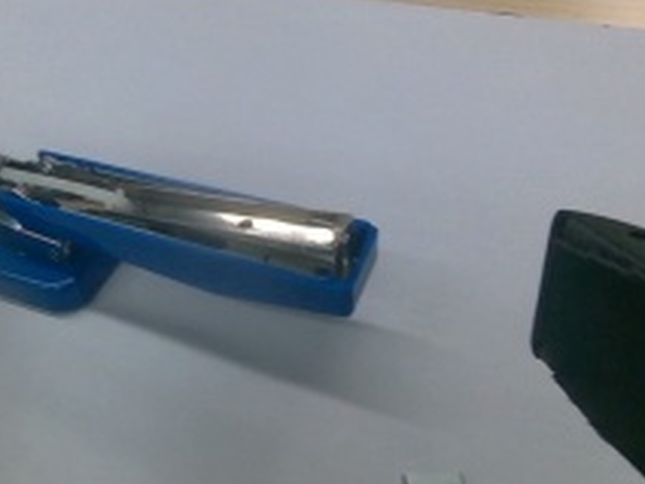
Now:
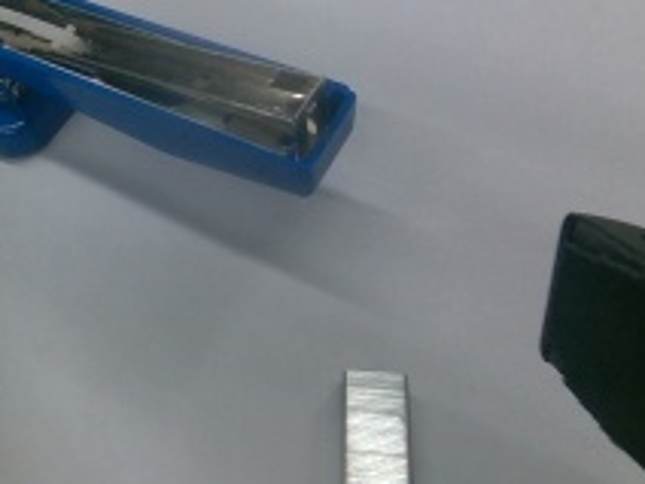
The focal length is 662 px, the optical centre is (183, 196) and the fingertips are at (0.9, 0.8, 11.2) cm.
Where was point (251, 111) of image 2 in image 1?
[289, 244]
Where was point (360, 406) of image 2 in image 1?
out of view
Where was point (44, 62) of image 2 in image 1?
[99, 219]
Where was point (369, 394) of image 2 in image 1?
out of view
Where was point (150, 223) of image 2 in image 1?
[198, 361]
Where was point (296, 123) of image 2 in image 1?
[333, 253]
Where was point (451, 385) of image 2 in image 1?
out of view
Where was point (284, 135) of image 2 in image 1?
[320, 268]
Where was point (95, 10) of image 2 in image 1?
[142, 176]
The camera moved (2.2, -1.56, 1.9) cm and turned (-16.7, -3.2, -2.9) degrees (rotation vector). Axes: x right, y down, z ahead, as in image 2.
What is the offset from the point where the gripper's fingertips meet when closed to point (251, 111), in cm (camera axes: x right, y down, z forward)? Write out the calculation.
In image 1: (289, 244)
Lens distortion: small
Corrected for the turn = (289, 244) rotated by (16.7, 3.2, 2.9) degrees = (333, 55)
Shift in x = 333 - 251 = 82 px
Pixels from centre = 333 - 183 = 150 px
Depth = (focal length * move right - pixels from centre * move ahead) / shift = (662 * 2.2 - 150 * 1.9) / 82 = (1456.4 - 285) / 82 = 1171.4 / 82 = 14.3 cm
Right of the camera = (x - centre x) * depth / focal length = (251 - 183) * 14.3 / 662 = 1.5 cm
Down from the camera = (y - centre y) * depth / focal length = (111 - 196) * 14.3 / 662 = -1.8 cm
From the fingertips = (right, down, depth) - fingertips = (1.5, -1.8, 14.3) - (0.9, 0.8, 11.2) = (0.6, -2.6, 3.1) cm
Between the fingers? no
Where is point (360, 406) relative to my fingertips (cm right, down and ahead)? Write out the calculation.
In image 1: out of view, so can't triangulate
Depth: about 13.2 cm
Right of the camera = (x - centre x) * depth / focal length = (360 - 183) * 13.2 / 662 = 3.5 cm
Down from the camera = (y - centre y) * depth / focal length = (406 - 196) * 13.2 / 662 = 4.2 cm
From the fingertips = (right, down, depth) - fingertips = (3.5, 4.2, 13.2) - (0.9, 0.8, 11.2) = (2.6, 3.4, 2.0) cm
Between the fingers? no
